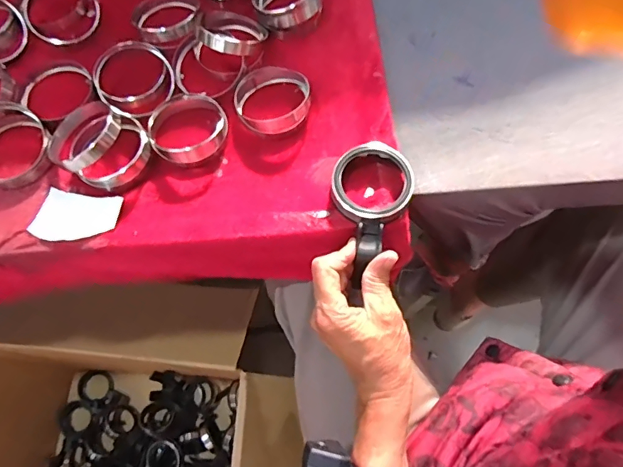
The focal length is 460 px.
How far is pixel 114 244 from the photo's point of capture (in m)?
0.40

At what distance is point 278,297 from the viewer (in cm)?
49.9

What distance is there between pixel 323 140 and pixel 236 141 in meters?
0.08

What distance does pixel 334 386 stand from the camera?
19.67 inches

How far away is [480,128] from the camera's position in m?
0.45

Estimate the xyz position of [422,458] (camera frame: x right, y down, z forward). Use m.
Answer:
(0.097, 0.196, 0.398)

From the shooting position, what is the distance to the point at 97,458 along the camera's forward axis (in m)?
0.94

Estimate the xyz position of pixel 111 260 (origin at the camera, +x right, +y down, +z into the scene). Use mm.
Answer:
(-186, 25, 422)

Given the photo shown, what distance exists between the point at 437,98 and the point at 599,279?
0.30 meters

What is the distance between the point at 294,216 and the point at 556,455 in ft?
0.84

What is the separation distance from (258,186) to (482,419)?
0.29 meters

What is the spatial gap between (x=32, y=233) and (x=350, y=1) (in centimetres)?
39.2

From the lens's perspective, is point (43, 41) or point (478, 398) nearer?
point (478, 398)

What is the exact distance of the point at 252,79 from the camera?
44.8 centimetres

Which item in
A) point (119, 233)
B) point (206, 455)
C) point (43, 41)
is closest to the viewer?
point (119, 233)

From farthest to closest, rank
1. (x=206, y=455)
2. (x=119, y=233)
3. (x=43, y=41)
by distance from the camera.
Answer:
(x=206, y=455) → (x=43, y=41) → (x=119, y=233)

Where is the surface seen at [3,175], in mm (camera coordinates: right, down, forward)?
(-283, -53, 419)

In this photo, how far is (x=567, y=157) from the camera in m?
0.44

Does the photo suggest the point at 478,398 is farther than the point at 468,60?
No

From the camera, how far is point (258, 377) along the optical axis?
2.304ft

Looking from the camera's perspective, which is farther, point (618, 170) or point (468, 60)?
point (468, 60)

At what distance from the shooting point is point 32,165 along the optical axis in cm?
42.4

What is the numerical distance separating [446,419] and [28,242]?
1.312 ft
